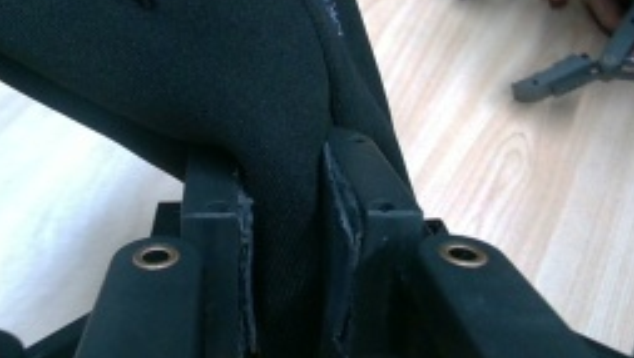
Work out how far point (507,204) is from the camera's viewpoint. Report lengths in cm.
about 31.0 cm
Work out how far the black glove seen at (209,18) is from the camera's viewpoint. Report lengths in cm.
about 9.6 cm
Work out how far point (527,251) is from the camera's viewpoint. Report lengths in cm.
about 29.9 cm
